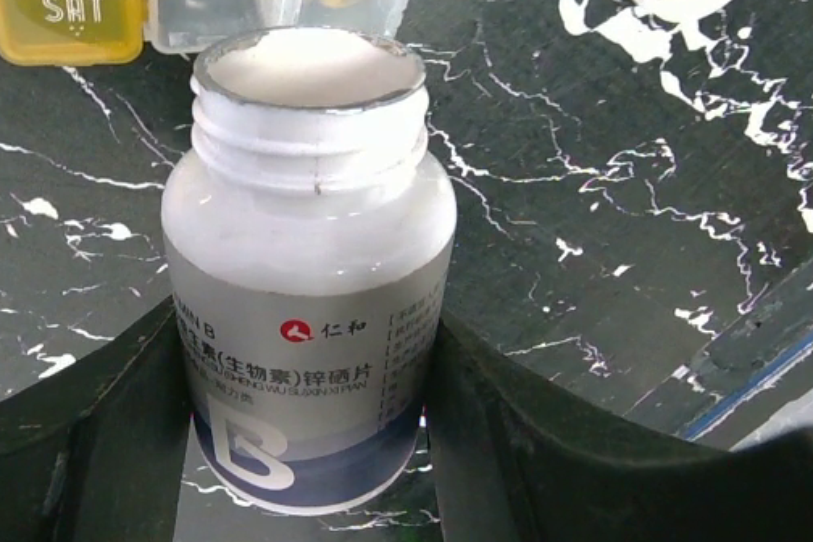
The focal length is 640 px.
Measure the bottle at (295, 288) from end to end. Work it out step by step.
Actual span ≈ 9.0 cm
Edges: (257, 505), (341, 30)
Span in the image = √((341 - 257)² + (505 - 30)²) = 482 px
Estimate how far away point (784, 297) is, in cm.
30.5
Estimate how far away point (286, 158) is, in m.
0.087
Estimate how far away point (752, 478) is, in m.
0.039
